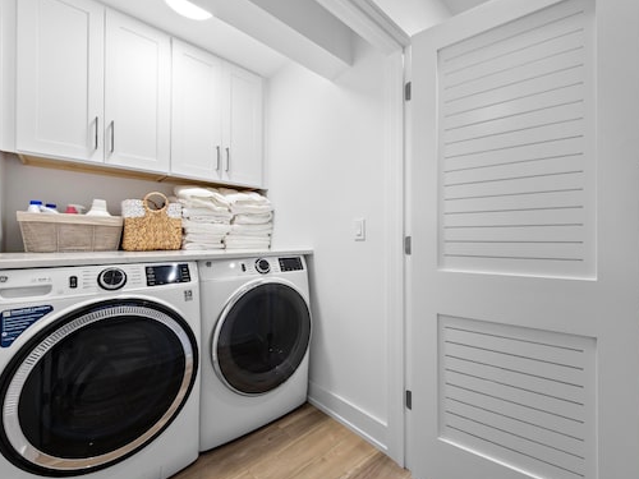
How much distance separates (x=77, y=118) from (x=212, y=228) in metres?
0.86

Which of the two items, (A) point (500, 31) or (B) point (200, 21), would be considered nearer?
(A) point (500, 31)

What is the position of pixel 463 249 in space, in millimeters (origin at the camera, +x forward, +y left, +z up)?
(1210, -554, -39)

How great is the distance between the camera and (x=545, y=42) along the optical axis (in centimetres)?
104

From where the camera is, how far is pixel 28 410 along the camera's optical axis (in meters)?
0.95

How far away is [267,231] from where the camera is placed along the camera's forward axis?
2.19m

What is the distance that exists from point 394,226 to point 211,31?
60.6 inches

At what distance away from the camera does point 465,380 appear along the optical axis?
1211 millimetres

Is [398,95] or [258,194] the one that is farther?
[258,194]

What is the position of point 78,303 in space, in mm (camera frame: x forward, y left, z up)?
(1033, 834, -220)

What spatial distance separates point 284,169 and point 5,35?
1.47 meters

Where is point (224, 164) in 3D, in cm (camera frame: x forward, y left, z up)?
(203, 64, 50)

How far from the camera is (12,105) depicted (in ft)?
4.37

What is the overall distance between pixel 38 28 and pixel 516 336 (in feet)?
7.89

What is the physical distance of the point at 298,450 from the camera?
1485mm

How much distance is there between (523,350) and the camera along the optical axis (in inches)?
42.9

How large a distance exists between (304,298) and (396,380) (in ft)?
2.13

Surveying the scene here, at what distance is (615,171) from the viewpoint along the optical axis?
0.94 metres

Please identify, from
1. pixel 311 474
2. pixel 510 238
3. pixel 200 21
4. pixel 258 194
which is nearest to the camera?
pixel 510 238

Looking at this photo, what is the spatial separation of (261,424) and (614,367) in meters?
1.48

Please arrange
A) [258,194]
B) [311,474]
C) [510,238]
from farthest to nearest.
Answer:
[258,194] > [311,474] > [510,238]

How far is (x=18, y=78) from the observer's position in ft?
4.39
